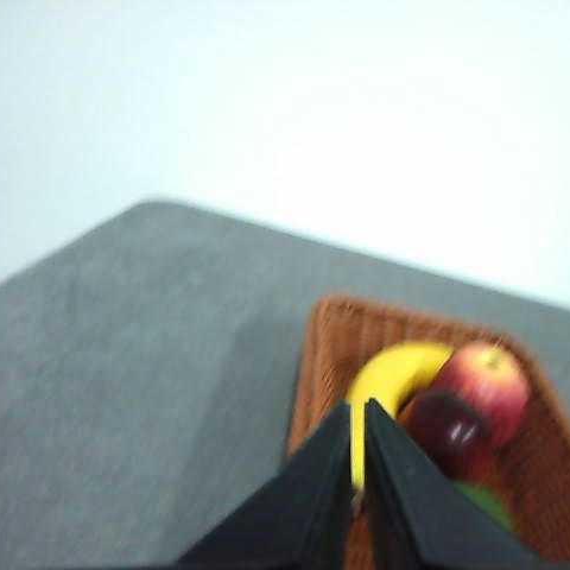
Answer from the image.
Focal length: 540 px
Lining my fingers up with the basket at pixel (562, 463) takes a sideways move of 135 mm right.
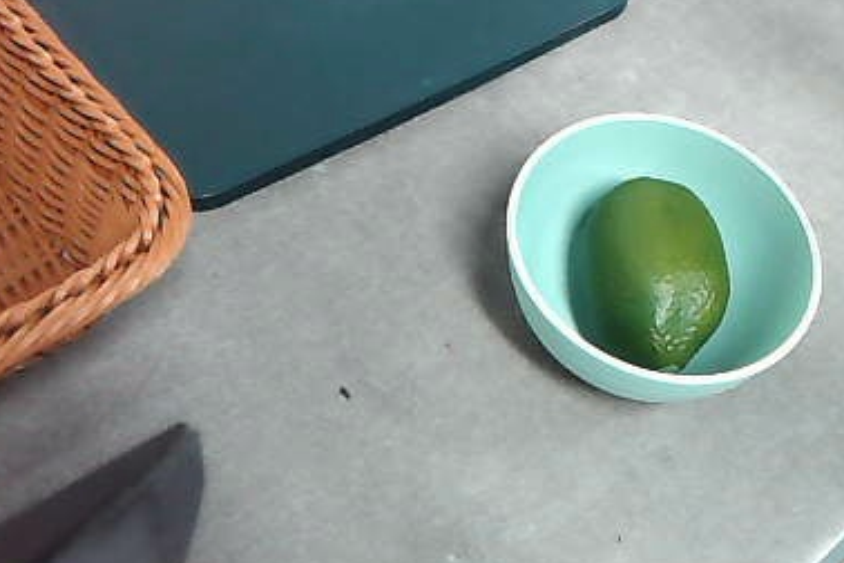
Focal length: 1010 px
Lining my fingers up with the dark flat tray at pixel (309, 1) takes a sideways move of 122 mm left.
